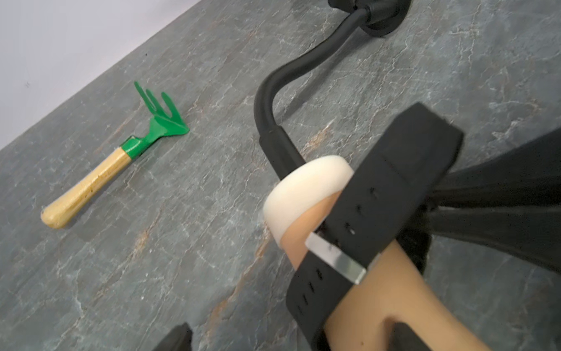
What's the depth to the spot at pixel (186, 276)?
approximately 20.4 centimeters
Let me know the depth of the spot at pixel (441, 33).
approximately 25.1 centimeters
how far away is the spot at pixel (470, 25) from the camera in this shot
approximately 24.4 centimeters
